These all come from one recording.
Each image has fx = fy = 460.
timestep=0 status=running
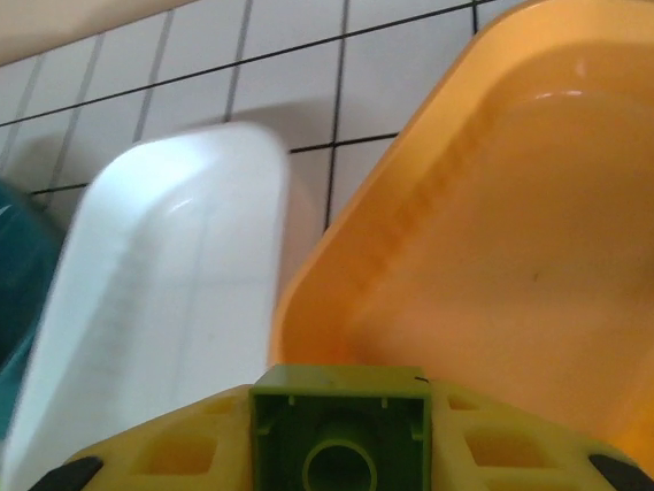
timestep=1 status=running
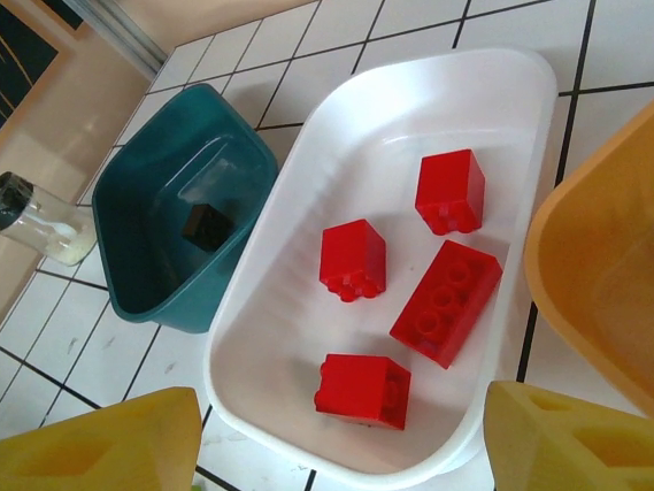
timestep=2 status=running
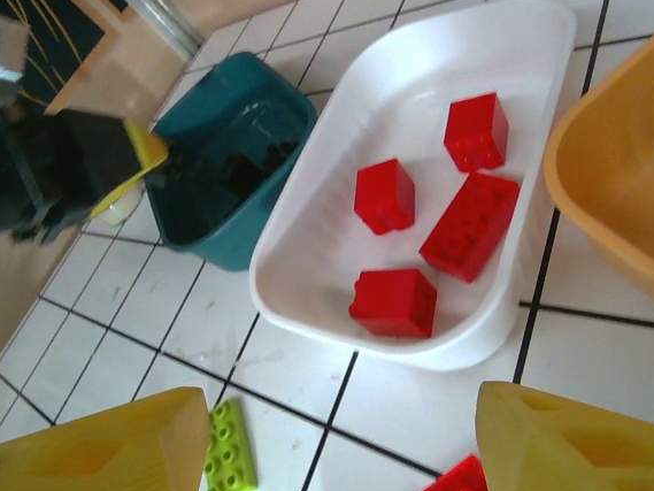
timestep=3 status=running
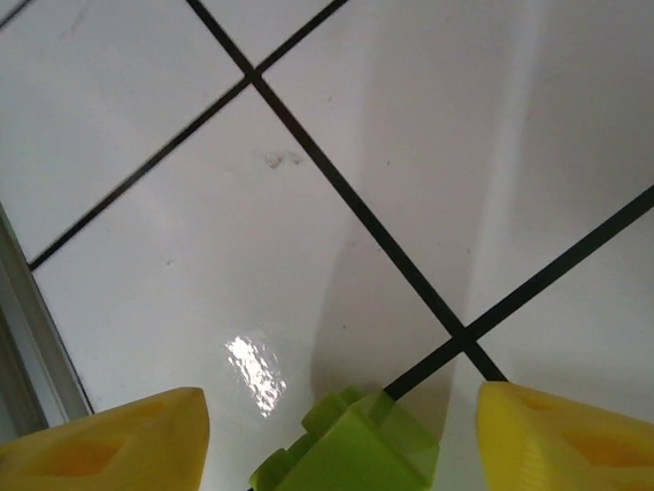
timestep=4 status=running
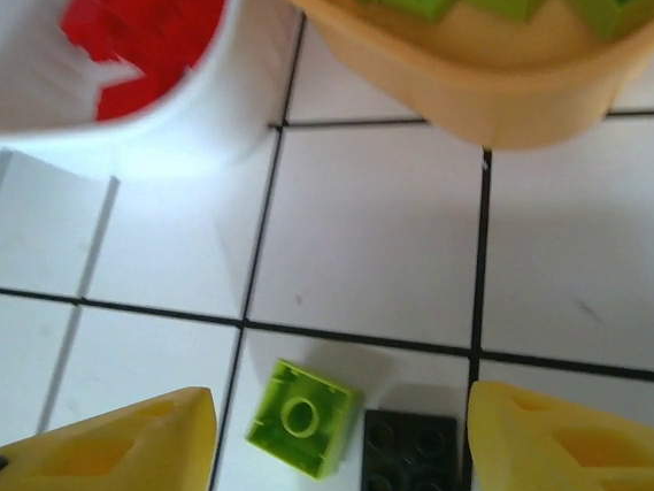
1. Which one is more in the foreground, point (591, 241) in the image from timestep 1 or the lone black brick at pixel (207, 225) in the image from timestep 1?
point (591, 241) in the image from timestep 1
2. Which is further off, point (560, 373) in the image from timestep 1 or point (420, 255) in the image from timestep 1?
point (420, 255) in the image from timestep 1
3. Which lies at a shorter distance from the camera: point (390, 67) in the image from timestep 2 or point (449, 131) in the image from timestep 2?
point (449, 131) in the image from timestep 2
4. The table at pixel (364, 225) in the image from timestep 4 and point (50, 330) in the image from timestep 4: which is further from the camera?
point (50, 330) in the image from timestep 4
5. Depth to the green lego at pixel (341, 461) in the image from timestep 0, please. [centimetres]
7.8
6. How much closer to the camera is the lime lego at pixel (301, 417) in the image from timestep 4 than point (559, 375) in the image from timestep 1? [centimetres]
5.4
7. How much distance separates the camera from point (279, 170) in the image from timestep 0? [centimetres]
24.8
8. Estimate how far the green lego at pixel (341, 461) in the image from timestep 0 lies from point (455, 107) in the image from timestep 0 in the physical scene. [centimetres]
20.5
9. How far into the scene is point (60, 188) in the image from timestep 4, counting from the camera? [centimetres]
26.9
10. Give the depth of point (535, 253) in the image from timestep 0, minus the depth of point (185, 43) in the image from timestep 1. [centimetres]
-47.2
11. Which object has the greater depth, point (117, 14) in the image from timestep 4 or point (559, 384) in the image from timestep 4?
point (117, 14) in the image from timestep 4
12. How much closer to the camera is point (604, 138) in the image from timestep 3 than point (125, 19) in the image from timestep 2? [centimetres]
62.2
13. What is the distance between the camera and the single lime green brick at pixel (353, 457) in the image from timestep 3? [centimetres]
8.1
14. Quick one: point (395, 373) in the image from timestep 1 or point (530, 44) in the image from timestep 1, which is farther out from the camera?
point (530, 44) in the image from timestep 1
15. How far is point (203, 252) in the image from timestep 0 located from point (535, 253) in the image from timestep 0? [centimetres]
22.0
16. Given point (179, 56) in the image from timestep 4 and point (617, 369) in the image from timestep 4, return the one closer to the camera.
point (617, 369) in the image from timestep 4
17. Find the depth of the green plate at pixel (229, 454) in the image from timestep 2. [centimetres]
29.6
